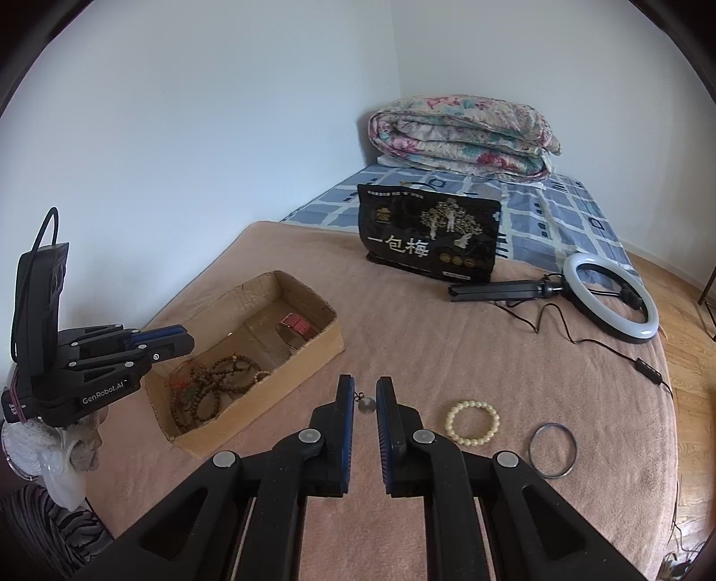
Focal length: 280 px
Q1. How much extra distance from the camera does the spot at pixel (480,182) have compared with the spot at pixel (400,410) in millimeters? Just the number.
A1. 761

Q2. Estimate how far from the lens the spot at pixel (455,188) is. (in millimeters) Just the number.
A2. 802

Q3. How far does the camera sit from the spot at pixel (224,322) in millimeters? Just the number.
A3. 395

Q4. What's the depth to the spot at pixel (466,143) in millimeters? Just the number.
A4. 842

